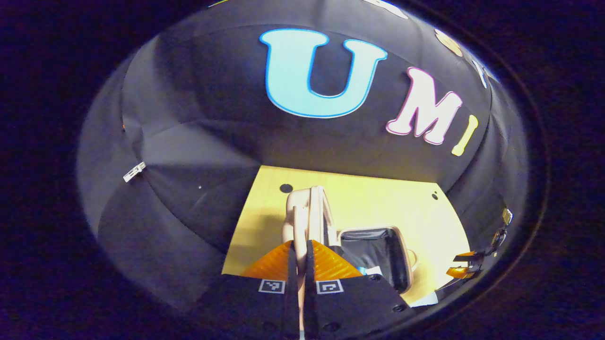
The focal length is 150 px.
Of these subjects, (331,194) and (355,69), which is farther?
(331,194)

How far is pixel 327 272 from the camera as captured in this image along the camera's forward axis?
81 mm

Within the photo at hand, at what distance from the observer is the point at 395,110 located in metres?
0.38

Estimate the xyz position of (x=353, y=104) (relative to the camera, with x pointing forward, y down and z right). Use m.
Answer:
(0.368, -0.222, 0.144)

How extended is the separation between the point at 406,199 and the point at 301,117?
2.085 ft

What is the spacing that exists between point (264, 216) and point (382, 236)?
415 millimetres

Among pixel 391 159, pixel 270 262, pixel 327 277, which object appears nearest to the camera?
pixel 327 277

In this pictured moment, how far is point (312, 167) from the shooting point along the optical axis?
2.113 ft

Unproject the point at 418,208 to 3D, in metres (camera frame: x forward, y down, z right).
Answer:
(0.556, 0.192, 0.564)

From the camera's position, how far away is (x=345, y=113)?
39.5cm

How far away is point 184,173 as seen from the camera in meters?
0.45

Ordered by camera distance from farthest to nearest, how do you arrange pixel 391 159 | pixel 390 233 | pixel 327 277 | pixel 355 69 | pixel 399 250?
pixel 391 159, pixel 390 233, pixel 399 250, pixel 355 69, pixel 327 277

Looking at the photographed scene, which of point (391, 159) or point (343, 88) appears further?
point (391, 159)

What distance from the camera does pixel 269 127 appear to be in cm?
46.4

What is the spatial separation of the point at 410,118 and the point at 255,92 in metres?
0.50

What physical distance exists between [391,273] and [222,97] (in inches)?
31.90

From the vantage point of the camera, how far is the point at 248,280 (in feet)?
0.20

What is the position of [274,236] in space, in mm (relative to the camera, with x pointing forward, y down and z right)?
(433, 224, -86)

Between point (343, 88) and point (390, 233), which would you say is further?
point (390, 233)

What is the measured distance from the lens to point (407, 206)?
1.857 ft

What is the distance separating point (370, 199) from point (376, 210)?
0.204 feet

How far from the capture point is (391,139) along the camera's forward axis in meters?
0.47

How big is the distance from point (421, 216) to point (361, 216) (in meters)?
0.34
